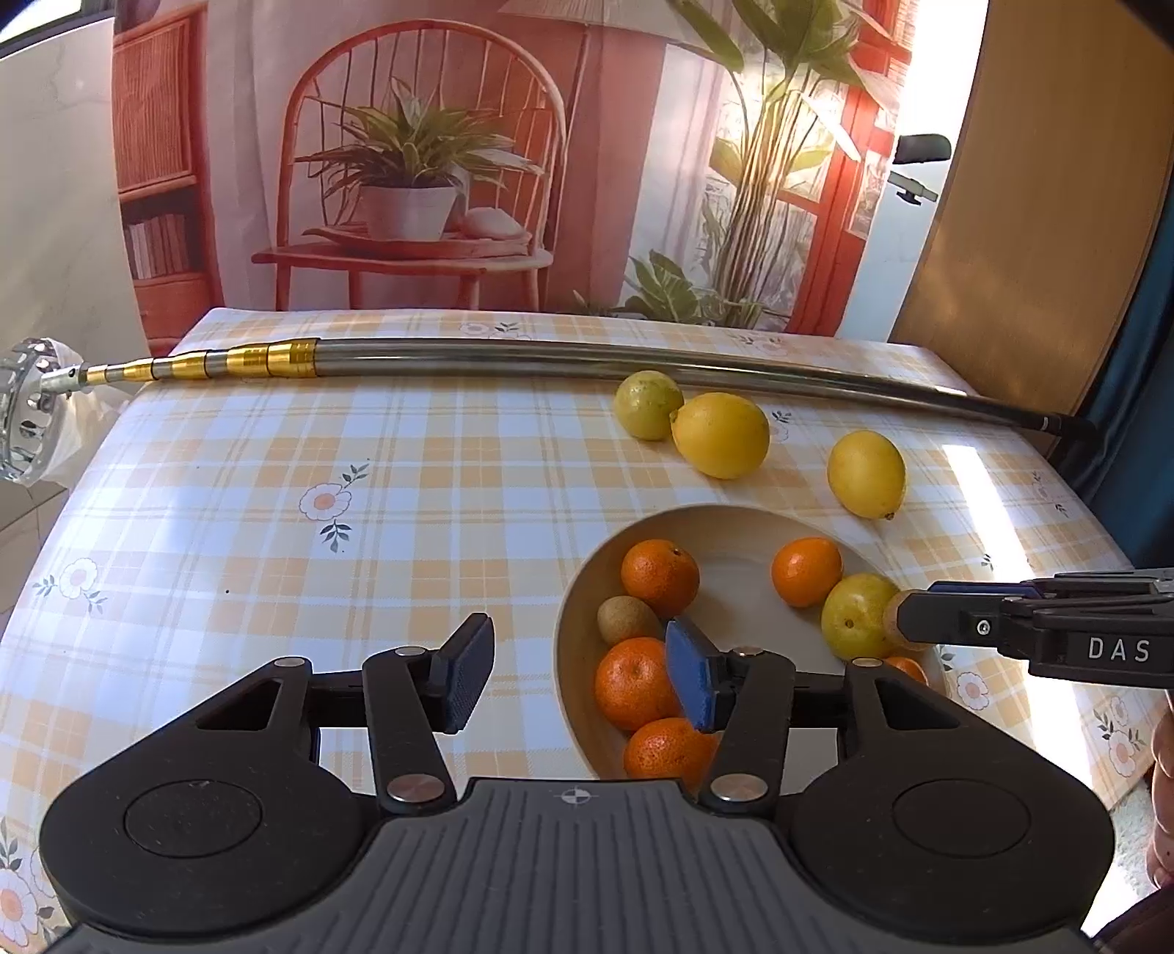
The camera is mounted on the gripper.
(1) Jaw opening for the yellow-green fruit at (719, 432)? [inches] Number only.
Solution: 2.4
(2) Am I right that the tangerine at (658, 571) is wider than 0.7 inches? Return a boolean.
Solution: true
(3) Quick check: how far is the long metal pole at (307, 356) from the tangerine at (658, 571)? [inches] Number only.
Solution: 11.9
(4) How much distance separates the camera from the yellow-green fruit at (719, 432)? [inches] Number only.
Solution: 12.7
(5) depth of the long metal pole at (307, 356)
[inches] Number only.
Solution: 14.5
